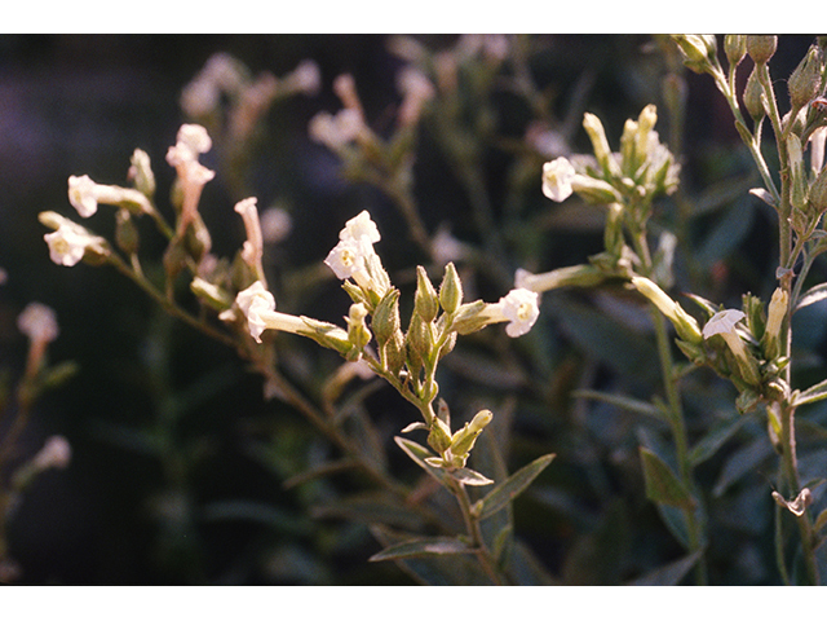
Question: Out of the green flower bud seen at column 806, row 78 and the slender flower tube seen at column 102, row 194, which is closer in?
Answer: the green flower bud

